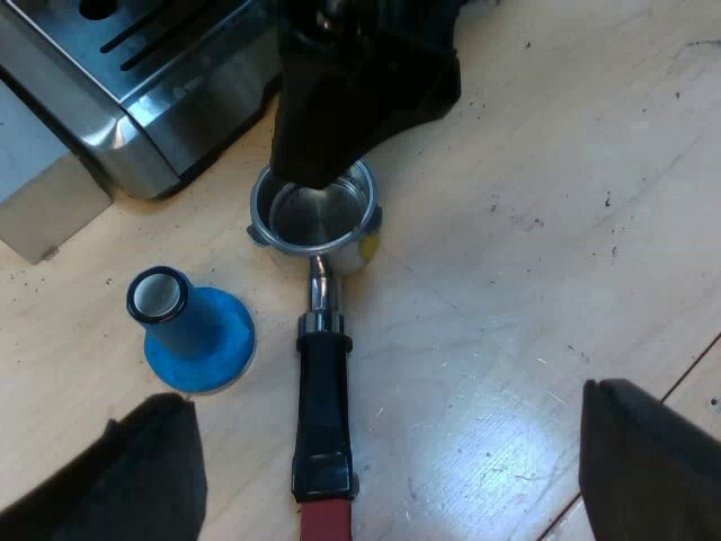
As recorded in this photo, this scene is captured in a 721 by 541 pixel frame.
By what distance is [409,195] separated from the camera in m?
0.356

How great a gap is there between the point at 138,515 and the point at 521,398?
0.806 feet

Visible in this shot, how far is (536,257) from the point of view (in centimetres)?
34.1

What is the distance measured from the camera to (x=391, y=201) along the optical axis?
355mm

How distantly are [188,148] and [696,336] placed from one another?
0.855 ft

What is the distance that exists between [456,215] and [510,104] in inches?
2.92

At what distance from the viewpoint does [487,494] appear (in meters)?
0.302

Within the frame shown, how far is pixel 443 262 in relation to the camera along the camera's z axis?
0.342 meters

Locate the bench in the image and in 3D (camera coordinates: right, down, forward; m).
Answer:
[507,282], at (0.068, -0.003, 0.337)

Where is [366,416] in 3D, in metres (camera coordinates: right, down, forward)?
(-0.001, 0.060, 0.316)

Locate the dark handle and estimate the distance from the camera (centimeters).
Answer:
(323, 395), 29.3 centimeters

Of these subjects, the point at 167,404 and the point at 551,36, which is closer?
the point at 167,404

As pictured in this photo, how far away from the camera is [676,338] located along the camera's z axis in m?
0.325

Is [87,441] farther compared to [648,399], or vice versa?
[87,441]

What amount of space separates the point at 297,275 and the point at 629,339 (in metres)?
0.162

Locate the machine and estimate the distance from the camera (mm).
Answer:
(147, 90), 317 mm

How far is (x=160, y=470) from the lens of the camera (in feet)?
0.330

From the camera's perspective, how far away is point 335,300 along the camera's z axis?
0.314 meters

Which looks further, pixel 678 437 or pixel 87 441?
pixel 87 441

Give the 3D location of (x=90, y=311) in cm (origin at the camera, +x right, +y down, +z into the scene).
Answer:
(-13.7, 1.2, 33.8)
